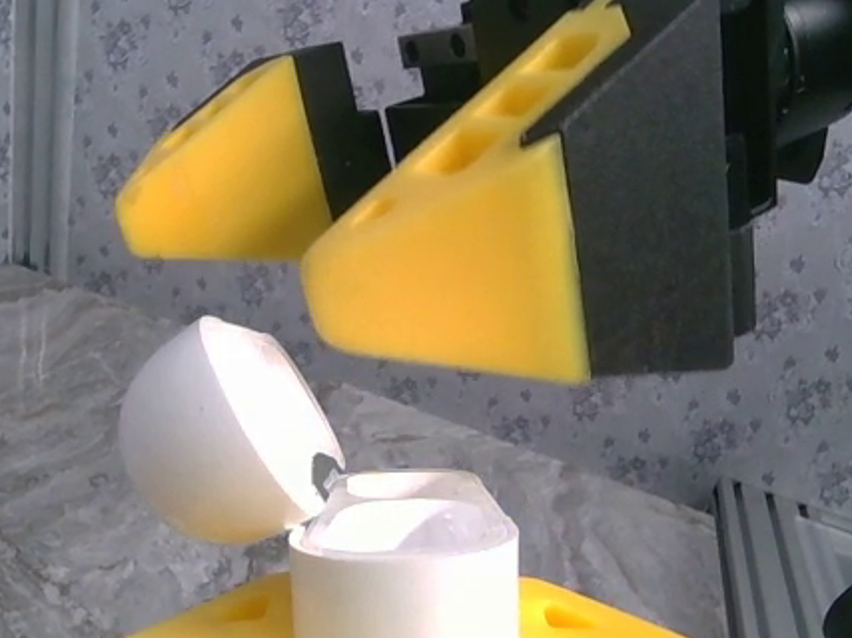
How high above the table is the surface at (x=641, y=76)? 35.3 centimetres
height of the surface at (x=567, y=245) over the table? 33.2 centimetres
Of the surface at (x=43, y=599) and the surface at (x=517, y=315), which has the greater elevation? The surface at (x=517, y=315)
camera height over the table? 36.0 centimetres
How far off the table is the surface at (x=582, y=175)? 34.1 centimetres
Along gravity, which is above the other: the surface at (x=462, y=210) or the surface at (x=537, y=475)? The surface at (x=462, y=210)
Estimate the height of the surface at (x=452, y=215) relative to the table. 33.3 centimetres
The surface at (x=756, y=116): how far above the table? 34.9 centimetres
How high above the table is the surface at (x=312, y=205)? 29.9 centimetres
